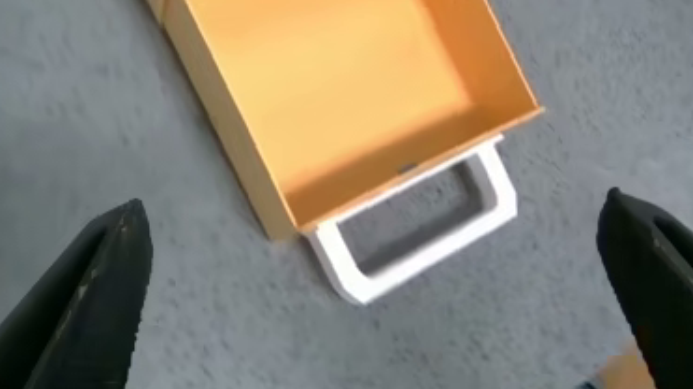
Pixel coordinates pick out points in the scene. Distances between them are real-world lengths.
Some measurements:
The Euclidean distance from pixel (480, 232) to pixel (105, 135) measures 25 cm.
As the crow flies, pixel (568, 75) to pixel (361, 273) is 27 cm.
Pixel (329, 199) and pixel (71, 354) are 33 cm apart.
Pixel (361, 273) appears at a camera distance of 37 cm.
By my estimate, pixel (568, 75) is 51 cm from the camera.
